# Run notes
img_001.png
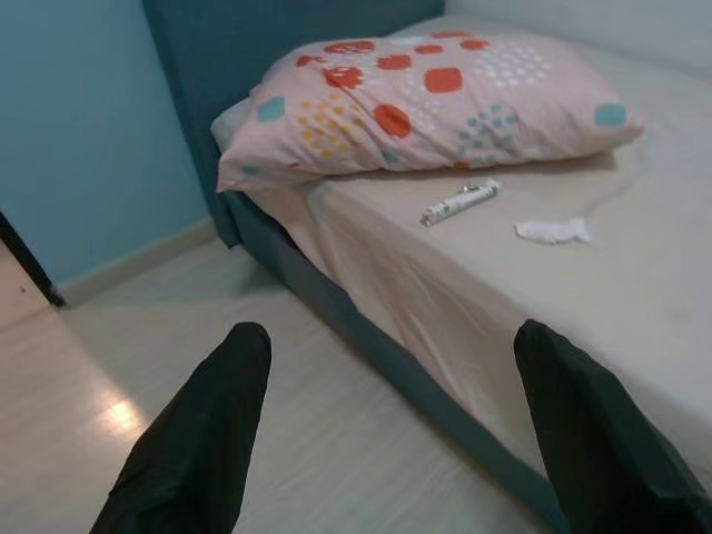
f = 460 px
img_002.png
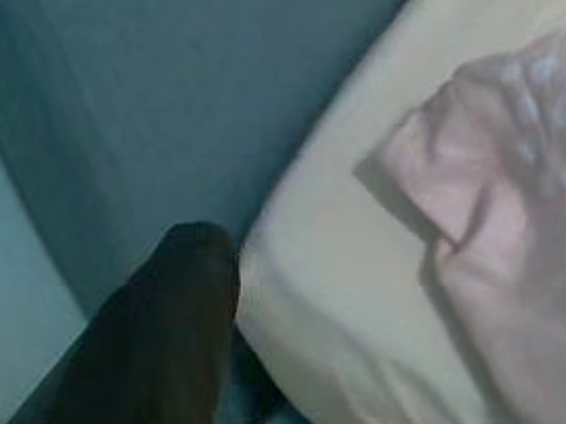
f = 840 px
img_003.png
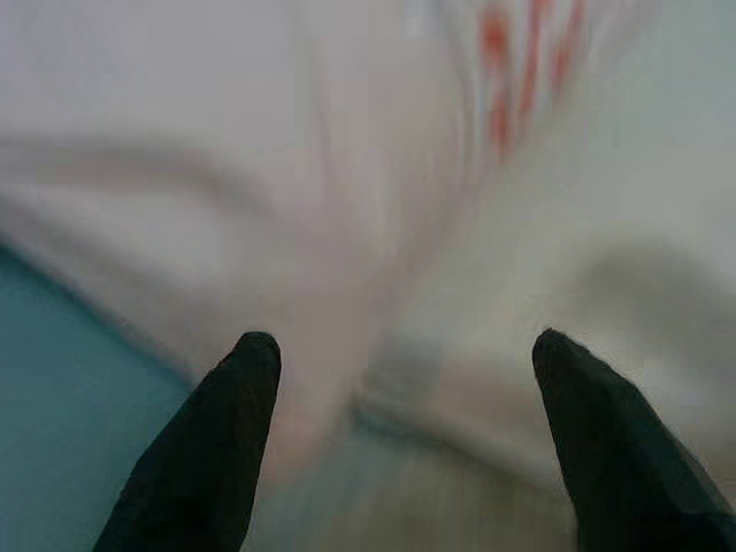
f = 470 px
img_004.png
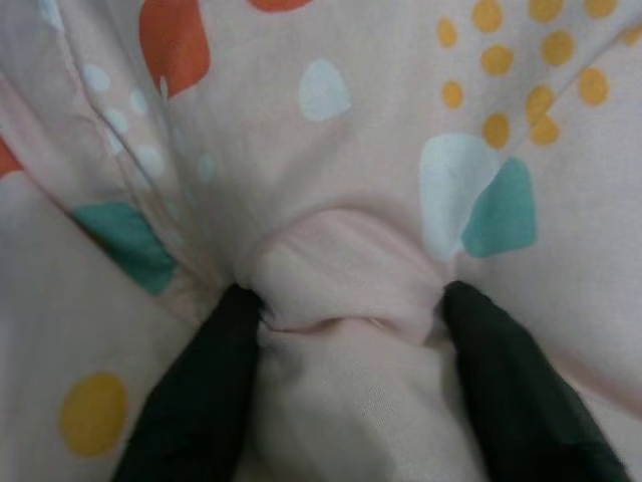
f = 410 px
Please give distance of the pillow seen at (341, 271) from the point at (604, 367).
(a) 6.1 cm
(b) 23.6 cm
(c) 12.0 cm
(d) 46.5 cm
(a)

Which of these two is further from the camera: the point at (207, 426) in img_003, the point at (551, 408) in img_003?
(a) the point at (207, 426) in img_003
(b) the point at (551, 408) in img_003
(b)

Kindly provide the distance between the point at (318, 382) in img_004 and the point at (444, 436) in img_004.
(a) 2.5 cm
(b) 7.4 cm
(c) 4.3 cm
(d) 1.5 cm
(a)

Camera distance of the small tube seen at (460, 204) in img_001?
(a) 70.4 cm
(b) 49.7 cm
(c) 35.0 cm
(a)

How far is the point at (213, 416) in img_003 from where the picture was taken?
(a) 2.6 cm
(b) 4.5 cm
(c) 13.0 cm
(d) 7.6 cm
(d)

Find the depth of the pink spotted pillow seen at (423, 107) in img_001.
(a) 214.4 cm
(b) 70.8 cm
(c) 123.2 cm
(b)

